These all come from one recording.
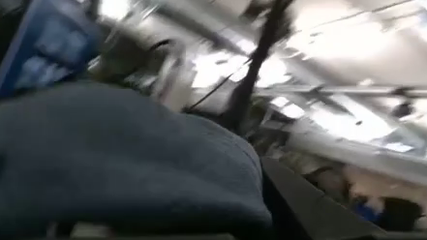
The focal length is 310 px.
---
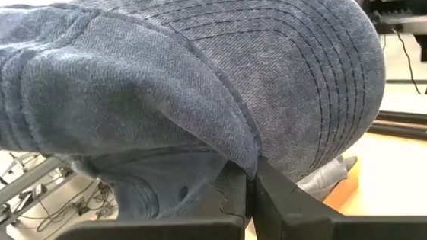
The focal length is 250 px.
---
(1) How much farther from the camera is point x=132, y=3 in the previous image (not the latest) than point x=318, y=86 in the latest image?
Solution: 4.36 m
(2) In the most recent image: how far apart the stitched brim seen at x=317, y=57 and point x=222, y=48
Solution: 0.04 m
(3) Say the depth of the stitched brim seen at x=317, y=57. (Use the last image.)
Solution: 0.11 m
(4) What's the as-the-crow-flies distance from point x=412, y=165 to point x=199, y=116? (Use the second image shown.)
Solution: 0.56 m
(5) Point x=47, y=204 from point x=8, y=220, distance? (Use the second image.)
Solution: 0.42 m
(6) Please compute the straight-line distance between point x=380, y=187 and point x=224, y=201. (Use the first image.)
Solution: 5.89 m
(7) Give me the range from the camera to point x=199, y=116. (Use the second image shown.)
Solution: 0.09 m
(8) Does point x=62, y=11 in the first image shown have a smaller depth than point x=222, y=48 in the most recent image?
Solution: no
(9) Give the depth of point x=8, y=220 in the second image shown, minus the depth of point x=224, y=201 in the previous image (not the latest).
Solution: 2.08 m
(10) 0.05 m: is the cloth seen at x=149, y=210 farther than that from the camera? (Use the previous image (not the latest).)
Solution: yes
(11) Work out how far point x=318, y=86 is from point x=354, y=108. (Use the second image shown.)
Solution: 0.03 m
